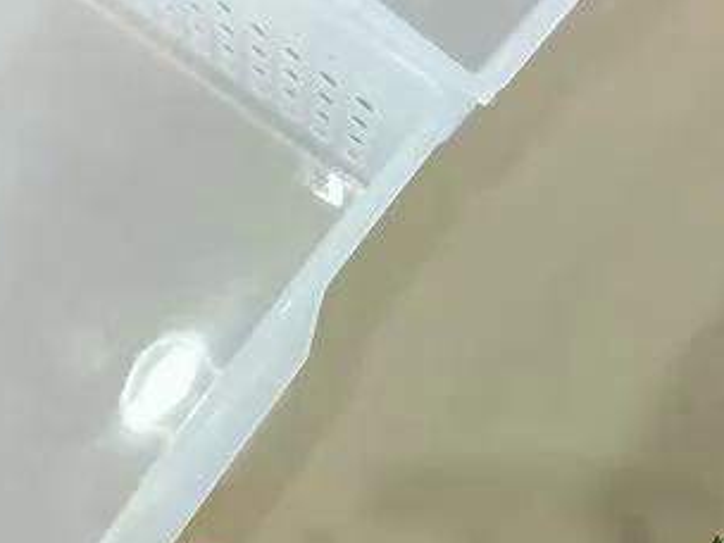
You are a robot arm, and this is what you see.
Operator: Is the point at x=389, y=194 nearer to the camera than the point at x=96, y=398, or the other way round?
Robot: The point at x=389, y=194
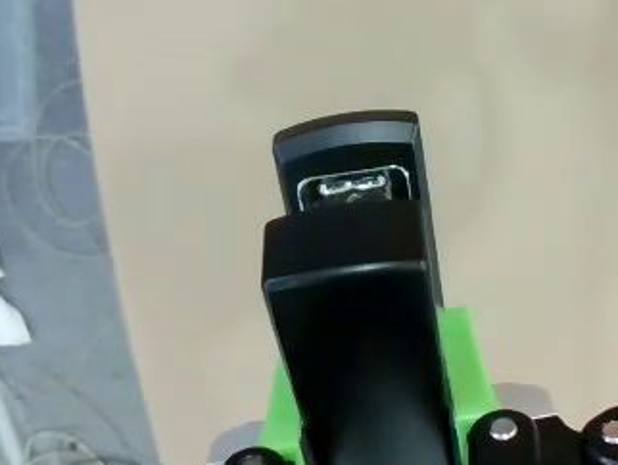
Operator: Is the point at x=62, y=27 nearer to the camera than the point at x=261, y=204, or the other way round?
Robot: The point at x=261, y=204
